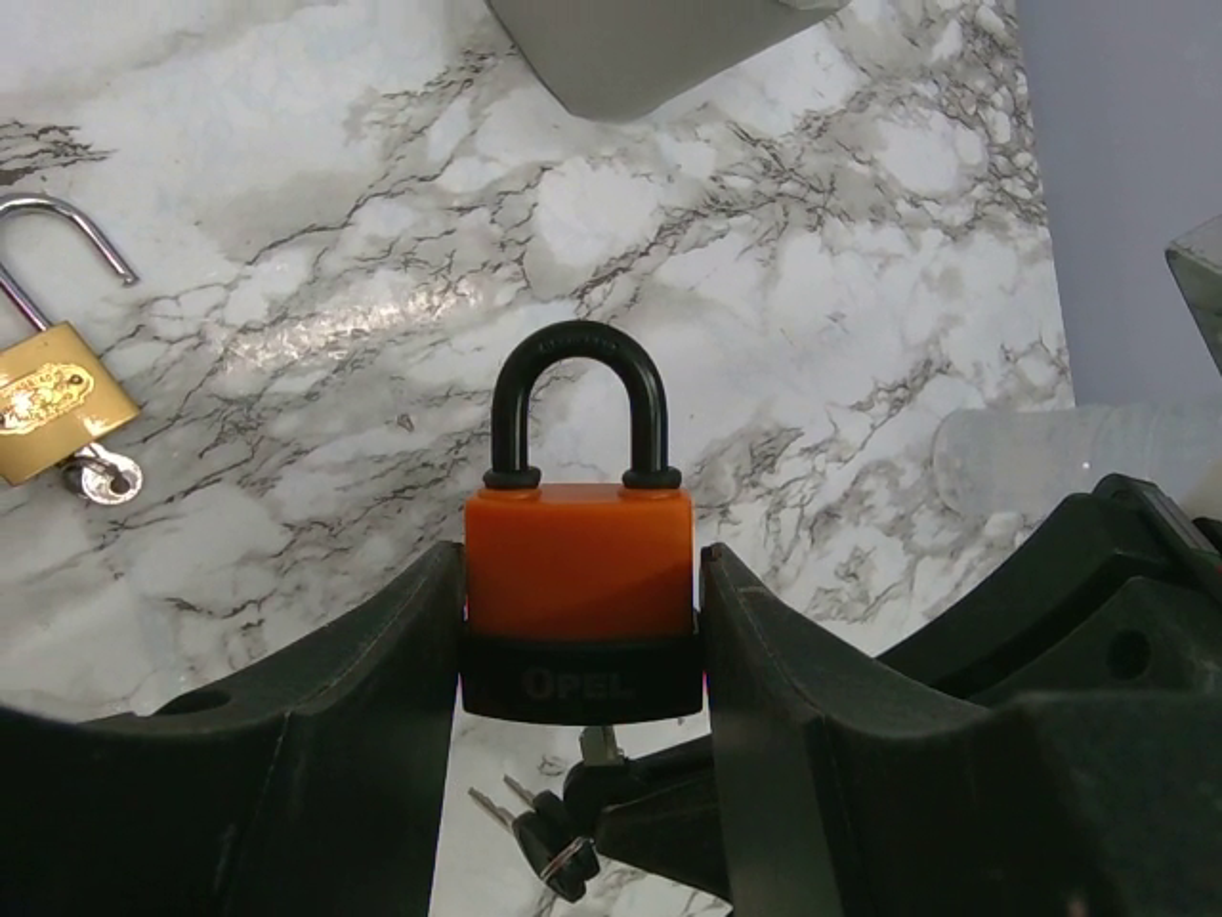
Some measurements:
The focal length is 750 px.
### When the brass padlock located at x=62, y=402 is moved to the tiny black-headed key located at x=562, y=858, is the motion up or down in the image?
Down.

### Is the orange padlock located at x=583, y=639 narrow enough to be grasped by fingers that can open only to 0.074 metres?
Yes.

### in the image, relative to the orange padlock located at x=583, y=639, is the brass padlock located at x=62, y=402 left or right?
Left.

### Measured from the camera, is the orange padlock located at x=583, y=639 closer or farther than the brass padlock located at x=62, y=402?
Closer.

### Moving the brass padlock located at x=62, y=402 horizontally to reach the tiny black-headed key: right or left?
Right.

### Vertically in the frame, which direction is the orange padlock located at x=583, y=639 from the brass padlock located at x=62, y=402: down or up?
Down.

